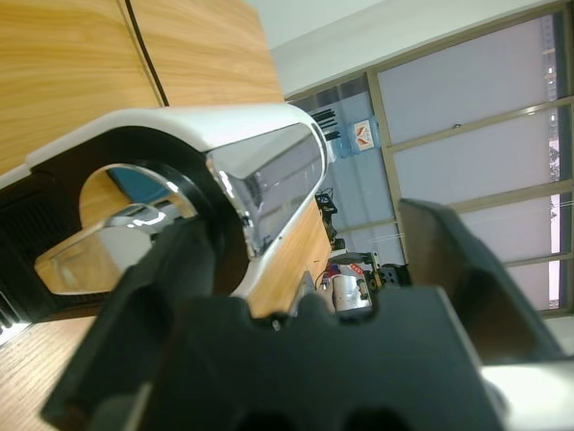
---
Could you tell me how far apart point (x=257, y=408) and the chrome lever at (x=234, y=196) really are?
approximately 0.085 metres
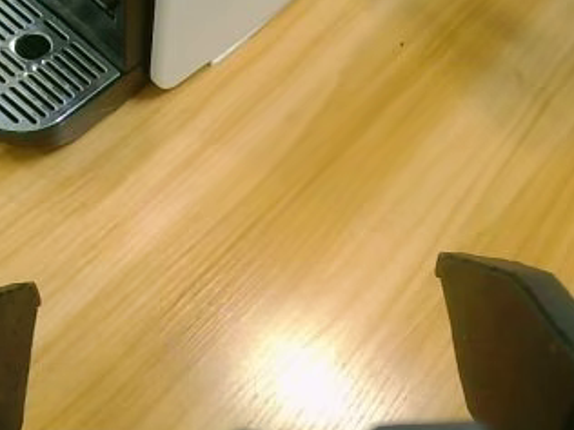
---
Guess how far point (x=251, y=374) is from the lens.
approximately 0.266 metres
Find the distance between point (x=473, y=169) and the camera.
approximately 0.380 metres
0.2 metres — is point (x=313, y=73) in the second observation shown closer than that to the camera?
no
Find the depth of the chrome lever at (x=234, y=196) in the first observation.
approximately 0.115 metres
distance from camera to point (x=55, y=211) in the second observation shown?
approximately 0.276 metres
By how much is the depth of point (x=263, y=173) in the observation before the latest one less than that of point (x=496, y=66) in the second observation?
0.295 metres
